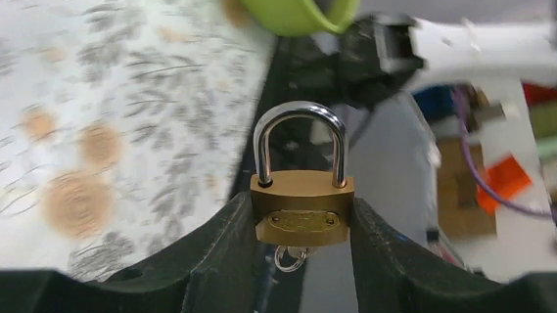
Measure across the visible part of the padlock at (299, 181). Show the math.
Physical size ≈ 3.7 cm
Endpoints: (251, 181), (353, 181)
Apparent size = 353 - 251 = 102 px
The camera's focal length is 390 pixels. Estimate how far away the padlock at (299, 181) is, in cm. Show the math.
Depth = focal length × physical size / apparent size = 390 × 3.7 / 102 = 14.1 cm
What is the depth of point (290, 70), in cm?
45.7
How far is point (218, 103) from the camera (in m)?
0.36
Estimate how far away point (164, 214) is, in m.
0.28
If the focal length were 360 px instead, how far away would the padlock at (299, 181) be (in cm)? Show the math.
Depth = focal length × physical size / apparent size = 360 × 3.7 / 102 = 13.1 cm
